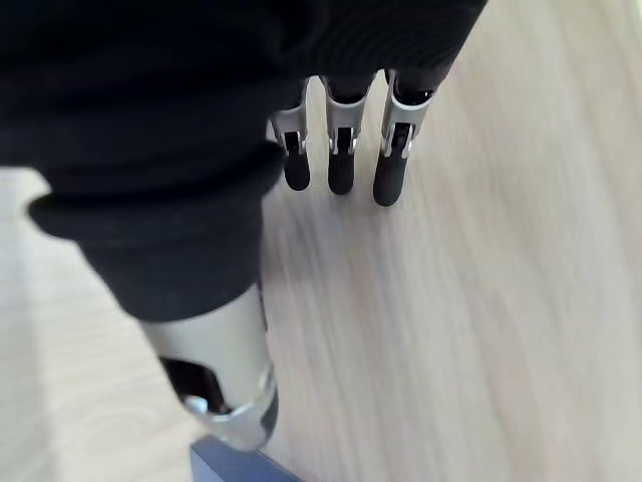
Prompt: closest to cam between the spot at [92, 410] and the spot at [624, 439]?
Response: spot at [624, 439]

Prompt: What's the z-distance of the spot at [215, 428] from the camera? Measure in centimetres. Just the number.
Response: 6.6

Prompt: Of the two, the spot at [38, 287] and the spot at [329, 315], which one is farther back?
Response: spot at [38, 287]

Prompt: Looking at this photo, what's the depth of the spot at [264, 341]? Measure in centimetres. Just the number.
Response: 6.4

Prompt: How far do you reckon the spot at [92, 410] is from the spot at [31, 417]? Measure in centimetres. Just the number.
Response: 4.3

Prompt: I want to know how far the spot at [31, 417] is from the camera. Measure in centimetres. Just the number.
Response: 24.8

